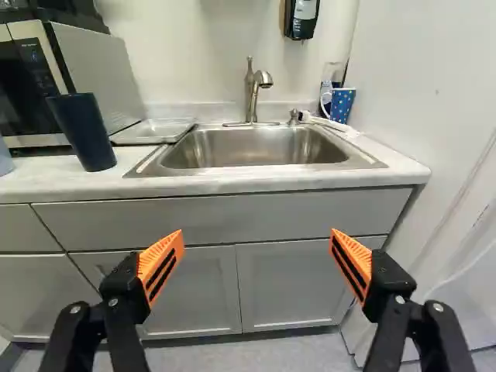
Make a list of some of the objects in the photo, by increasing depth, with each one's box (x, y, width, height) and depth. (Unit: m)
1. dark blue cup: [46, 93, 71, 79]; 0.385 m
2. gray cabinet: [33, 187, 379, 64]; 0.461 m
3. metal faucet: [245, 56, 29, 67]; 0.581 m
4. gray cabinet: [71, 246, 170, 93]; 0.616 m
5. gray cabinet: [236, 236, 150, 96]; 0.622 m
6. black soap dispenser: [284, 0, 36, 40]; 0.669 m
7. clear plastic tray: [110, 118, 85, 27]; 0.753 m
8. blue polka dot cup: [321, 88, 35, 36]; 0.761 m
9. stainless steel sink: [125, 125, 259, 52]; 0.826 m
10. clear plastic bottle: [319, 62, 24, 57]; 0.837 m
11. white dish brush: [298, 111, 62, 25]; 0.846 m

